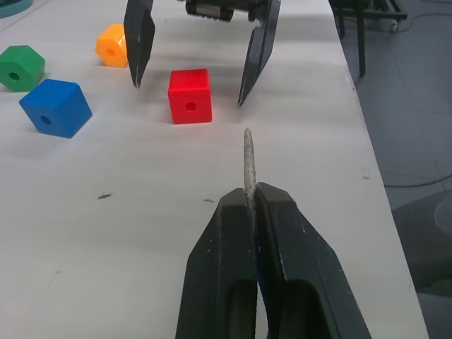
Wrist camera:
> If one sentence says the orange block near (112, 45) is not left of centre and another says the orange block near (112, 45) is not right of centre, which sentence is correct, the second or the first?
the second
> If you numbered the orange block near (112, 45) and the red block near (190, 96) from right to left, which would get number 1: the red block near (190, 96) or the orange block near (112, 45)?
the red block
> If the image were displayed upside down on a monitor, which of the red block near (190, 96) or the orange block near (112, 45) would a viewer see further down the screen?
the orange block
